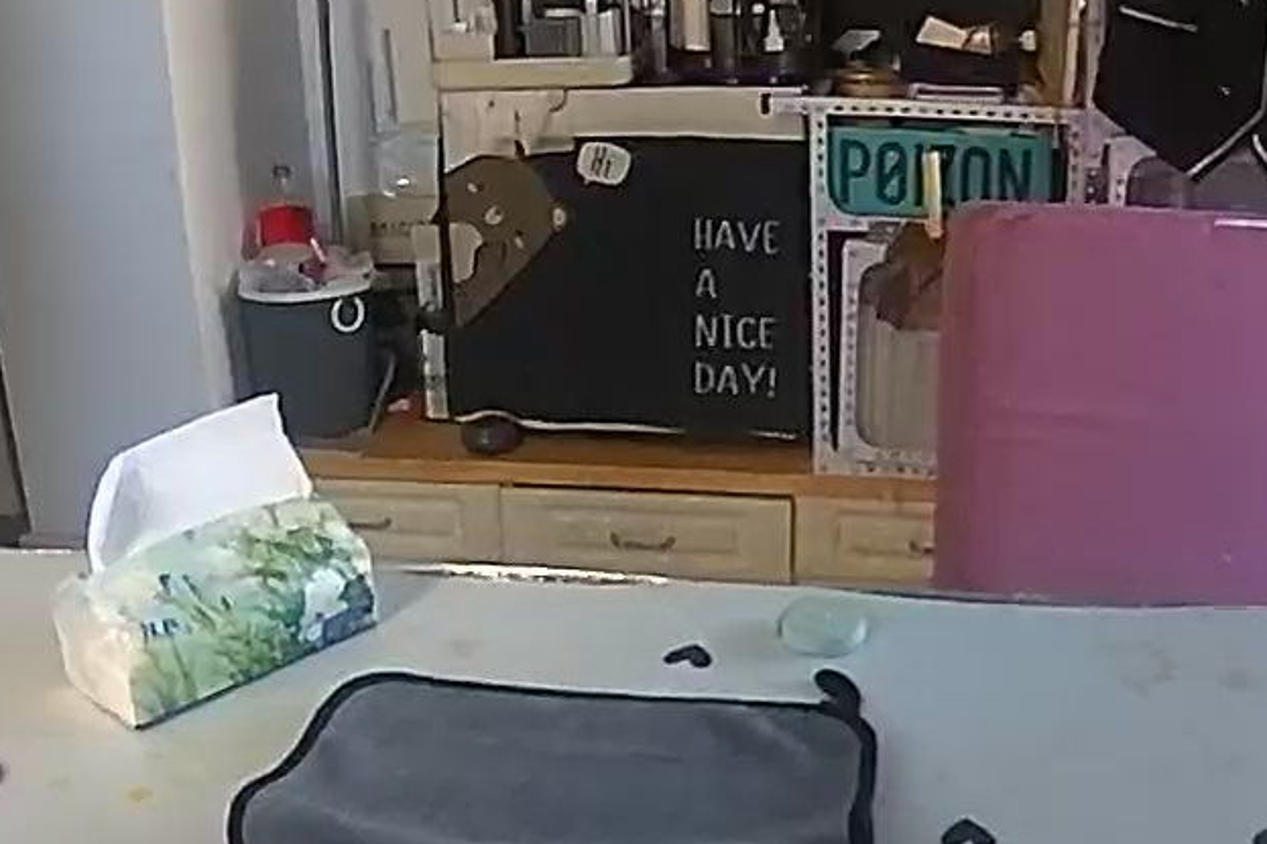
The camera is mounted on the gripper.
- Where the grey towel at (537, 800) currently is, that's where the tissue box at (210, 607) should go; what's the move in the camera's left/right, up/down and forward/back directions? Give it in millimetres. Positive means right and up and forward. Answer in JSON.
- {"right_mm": 181, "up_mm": -92, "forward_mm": -100}
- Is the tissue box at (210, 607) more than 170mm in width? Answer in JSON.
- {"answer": false}
